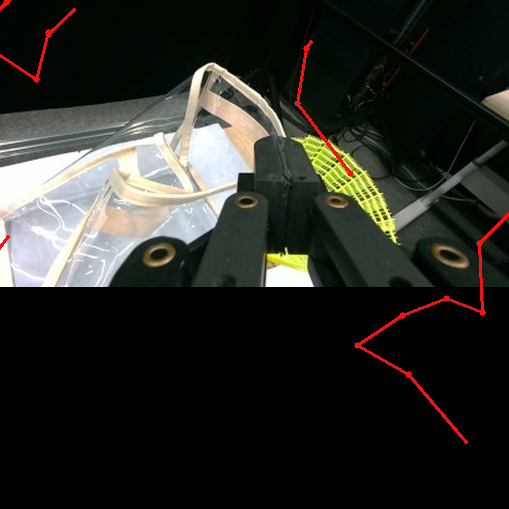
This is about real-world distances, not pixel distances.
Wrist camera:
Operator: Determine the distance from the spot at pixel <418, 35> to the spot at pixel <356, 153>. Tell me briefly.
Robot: Somewhere around 0.746 m.
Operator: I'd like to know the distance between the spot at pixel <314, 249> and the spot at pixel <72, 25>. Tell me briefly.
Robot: approx 1.150 m
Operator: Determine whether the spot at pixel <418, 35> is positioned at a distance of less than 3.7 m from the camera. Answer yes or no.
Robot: Yes
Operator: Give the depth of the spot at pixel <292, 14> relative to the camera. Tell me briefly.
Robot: Maybe 1.181 m.
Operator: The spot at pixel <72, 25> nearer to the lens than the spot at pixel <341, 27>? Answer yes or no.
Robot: Yes
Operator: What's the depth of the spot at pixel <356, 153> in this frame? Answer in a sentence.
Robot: Its depth is about 1.647 m.
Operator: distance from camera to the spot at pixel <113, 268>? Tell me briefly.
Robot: 0.313 m, roughly.
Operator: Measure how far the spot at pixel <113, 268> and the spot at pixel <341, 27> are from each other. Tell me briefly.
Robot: ~1.383 m
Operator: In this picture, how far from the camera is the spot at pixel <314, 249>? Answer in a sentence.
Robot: That's 0.078 m.
